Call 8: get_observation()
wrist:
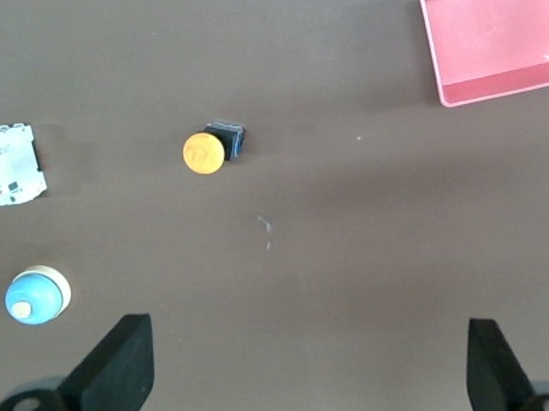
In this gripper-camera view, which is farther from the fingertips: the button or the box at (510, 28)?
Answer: the box
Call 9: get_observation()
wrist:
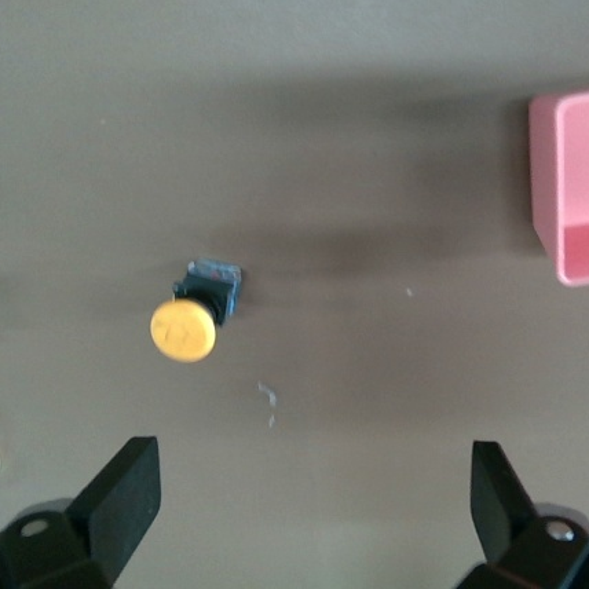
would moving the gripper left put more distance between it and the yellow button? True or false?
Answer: false
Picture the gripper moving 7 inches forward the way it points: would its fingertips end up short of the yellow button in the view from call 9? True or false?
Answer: false
